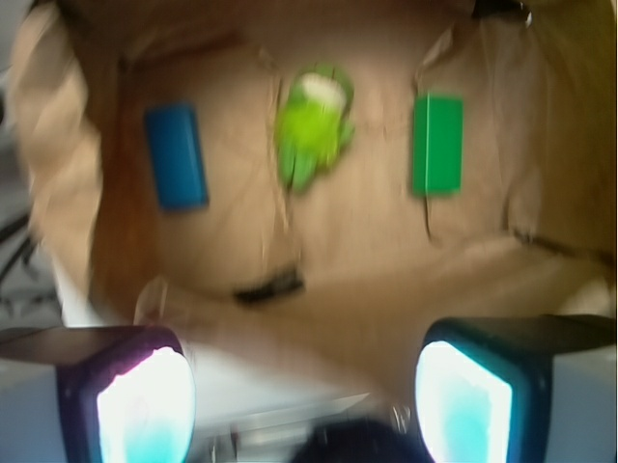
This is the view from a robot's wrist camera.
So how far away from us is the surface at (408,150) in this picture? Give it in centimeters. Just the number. 21.2
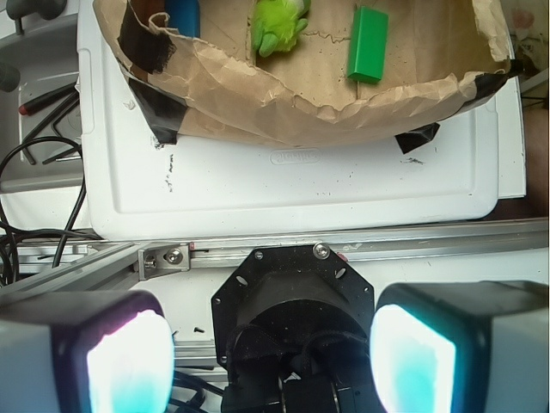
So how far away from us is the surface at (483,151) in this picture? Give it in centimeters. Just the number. 27.5
